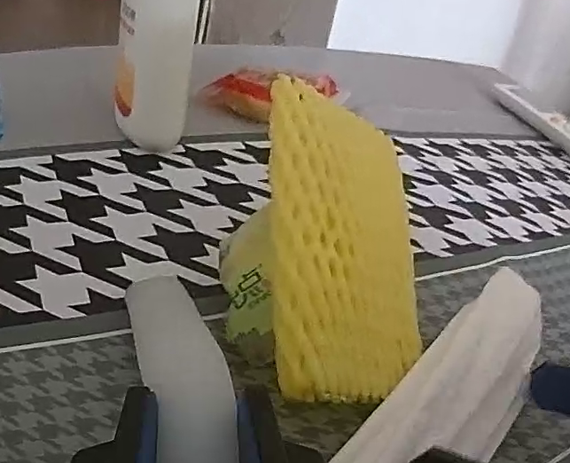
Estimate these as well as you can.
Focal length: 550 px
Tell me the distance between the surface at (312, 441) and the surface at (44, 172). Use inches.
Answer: It comes to 7.2 in.
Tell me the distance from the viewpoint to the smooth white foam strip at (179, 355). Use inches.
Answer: Looks like 5.4 in.
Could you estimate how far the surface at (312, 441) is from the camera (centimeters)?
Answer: Around 16.8 cm.
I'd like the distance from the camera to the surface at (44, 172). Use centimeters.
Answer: I'd estimate 25.2 cm.
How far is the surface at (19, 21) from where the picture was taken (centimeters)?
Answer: Its depth is about 262.1 cm.
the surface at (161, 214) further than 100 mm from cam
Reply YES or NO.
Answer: YES
